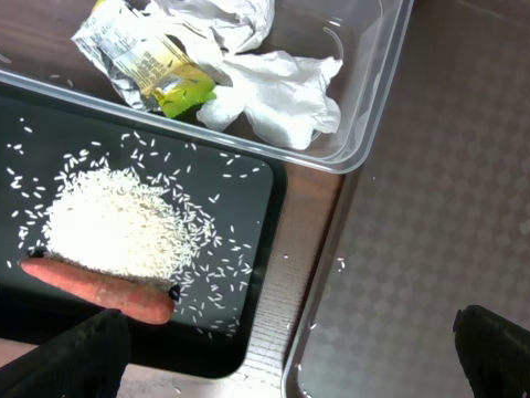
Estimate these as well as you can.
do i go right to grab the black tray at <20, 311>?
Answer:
no
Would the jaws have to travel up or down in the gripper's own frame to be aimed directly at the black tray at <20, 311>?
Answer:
down
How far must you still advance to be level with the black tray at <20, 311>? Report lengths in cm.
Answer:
16.1 cm
